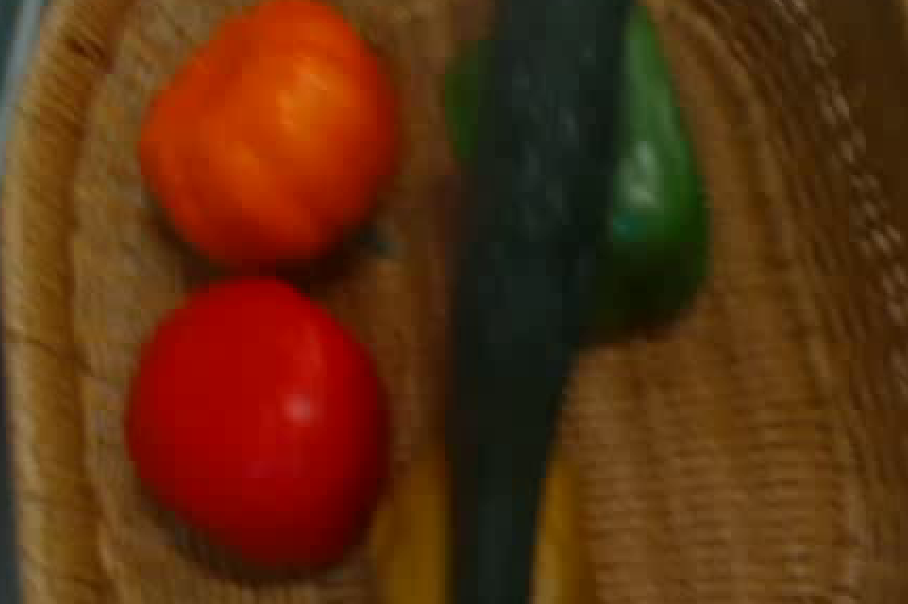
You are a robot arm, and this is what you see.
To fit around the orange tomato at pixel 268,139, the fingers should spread 0.075 meters.
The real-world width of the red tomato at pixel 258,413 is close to 0.073 meters.
